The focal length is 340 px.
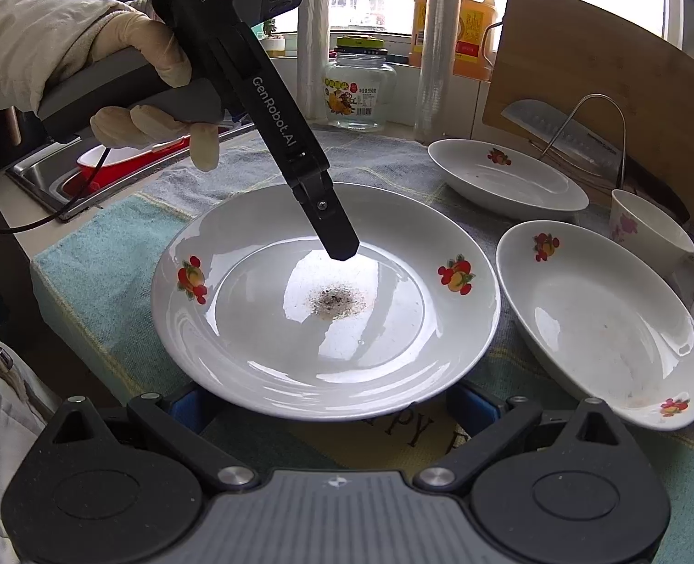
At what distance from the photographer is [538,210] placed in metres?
0.253

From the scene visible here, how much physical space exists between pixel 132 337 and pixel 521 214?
0.305m

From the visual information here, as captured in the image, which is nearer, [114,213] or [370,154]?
[114,213]

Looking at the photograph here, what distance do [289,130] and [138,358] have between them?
0.136m

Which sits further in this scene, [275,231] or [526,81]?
[526,81]

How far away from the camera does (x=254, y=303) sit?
16.9cm

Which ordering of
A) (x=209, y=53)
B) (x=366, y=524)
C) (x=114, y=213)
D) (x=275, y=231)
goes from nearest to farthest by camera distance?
(x=366, y=524) → (x=209, y=53) → (x=275, y=231) → (x=114, y=213)

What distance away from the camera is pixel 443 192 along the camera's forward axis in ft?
1.079

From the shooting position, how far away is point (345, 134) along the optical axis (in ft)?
1.490

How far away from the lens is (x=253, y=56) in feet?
0.401

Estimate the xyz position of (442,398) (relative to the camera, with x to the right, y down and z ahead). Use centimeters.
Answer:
(4.3, 5.2, 14.4)

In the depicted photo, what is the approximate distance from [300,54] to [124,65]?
0.442 metres

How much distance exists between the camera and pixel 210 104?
0.166m

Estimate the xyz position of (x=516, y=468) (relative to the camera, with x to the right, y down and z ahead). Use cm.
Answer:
(3.3, 3.5, 5.3)

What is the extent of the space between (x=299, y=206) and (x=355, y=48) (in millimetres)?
366

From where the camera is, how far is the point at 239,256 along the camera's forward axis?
7.46 inches

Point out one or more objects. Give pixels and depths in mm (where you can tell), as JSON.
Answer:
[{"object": "red basin", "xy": [110, 166], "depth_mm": 360}, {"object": "glass jar", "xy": [360, 92]}, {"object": "cutting board", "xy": [601, 75]}, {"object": "cleaver", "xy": [569, 132], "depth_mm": 344}, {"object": "oil bottle", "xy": [464, 30]}]

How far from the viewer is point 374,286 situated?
7.27 inches
